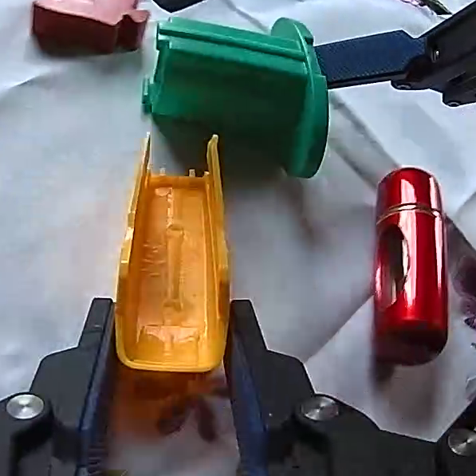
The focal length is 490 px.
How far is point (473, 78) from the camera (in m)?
0.15
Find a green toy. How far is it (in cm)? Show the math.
Location: (253, 86)
Endpoints: (156, 64), (328, 106)
Apparent span = √((328 − 156)² + (106 − 64)²) = 177 px
True span ≈ 5.9 cm
Depth = focal length × true span ÷ apparent span = 490 × 5.9 ÷ 177 = 16.3 cm
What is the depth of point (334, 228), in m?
0.17
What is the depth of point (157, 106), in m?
0.17
